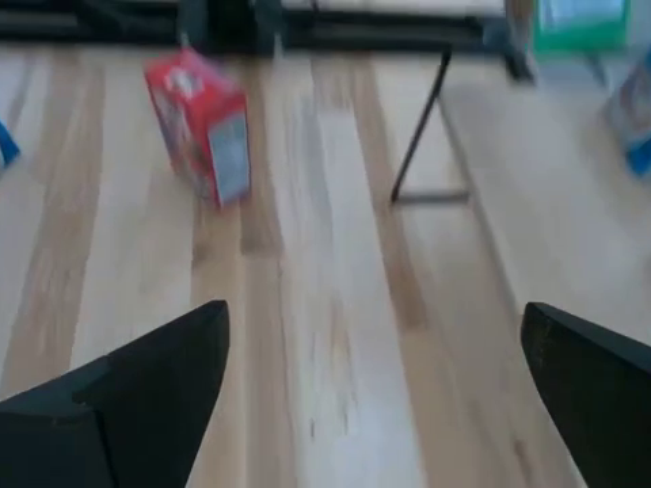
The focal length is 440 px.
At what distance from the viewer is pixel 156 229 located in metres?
0.411

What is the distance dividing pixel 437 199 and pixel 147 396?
1.408ft

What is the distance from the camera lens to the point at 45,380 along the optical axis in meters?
0.335

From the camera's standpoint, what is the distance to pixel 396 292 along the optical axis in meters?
0.404

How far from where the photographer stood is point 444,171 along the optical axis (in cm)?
48.8

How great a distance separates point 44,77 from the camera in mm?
495

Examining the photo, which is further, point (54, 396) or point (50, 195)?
point (50, 195)

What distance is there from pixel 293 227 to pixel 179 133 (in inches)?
5.22

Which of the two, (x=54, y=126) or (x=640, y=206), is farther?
(x=54, y=126)

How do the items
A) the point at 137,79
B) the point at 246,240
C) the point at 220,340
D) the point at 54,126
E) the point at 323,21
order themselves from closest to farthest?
1. the point at 220,340
2. the point at 246,240
3. the point at 54,126
4. the point at 137,79
5. the point at 323,21

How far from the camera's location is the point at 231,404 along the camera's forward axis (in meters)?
0.339

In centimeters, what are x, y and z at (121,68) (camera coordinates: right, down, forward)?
(-23.9, -20.5, 51.6)

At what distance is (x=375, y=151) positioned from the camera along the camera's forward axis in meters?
0.493

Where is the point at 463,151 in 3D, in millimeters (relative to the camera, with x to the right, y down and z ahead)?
(95, -64, 300)

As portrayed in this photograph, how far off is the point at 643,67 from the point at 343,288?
28.4 cm

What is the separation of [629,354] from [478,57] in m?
0.619

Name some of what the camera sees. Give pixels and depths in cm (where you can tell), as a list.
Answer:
- red box (202,128): 33.3 cm
- shelf leg (421,129)

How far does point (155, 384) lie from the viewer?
0.234 ft
